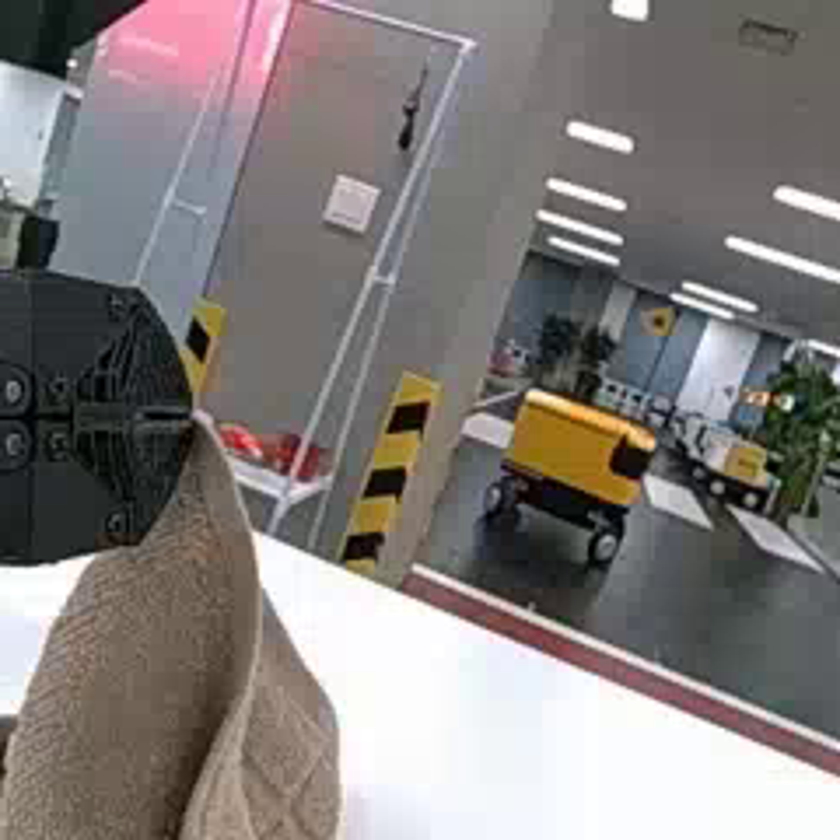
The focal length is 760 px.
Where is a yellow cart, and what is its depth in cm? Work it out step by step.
Location: (575, 463)
Edge pixels: (508, 449), (630, 501)
Size in the image = √((630 − 508)² + (501 − 449)²) = 133 px
Actual size ≈ 68.2 cm
Depth = focal length × actual size ÷ size in the image = 760 × 68.2 ÷ 133 = 389.7 cm
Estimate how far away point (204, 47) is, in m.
2.07
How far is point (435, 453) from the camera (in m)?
2.38
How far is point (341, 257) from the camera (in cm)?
200.8
